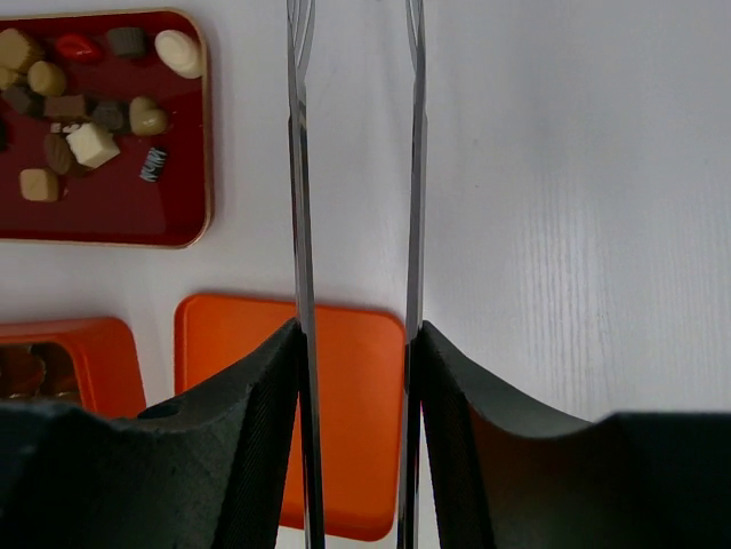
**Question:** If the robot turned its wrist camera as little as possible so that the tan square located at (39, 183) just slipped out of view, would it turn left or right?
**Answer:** Right

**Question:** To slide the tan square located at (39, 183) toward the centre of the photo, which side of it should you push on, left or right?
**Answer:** Left

